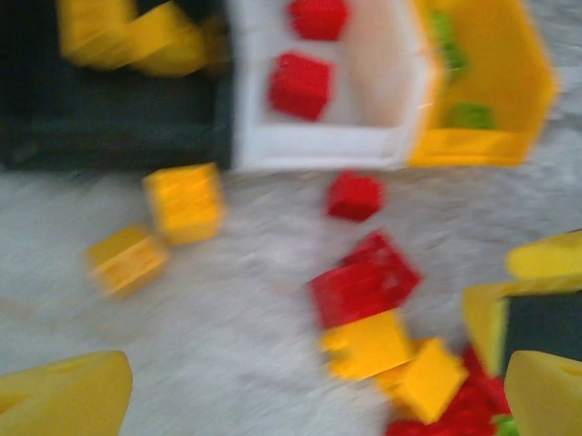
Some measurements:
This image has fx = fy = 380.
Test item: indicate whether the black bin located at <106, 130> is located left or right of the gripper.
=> left
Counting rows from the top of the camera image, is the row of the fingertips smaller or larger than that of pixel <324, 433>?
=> smaller
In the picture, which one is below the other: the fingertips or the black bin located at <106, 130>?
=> the fingertips
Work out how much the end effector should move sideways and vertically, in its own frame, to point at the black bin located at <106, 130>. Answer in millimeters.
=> 110 mm to the left, then 35 mm up
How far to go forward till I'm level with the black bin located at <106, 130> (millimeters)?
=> approximately 128 mm
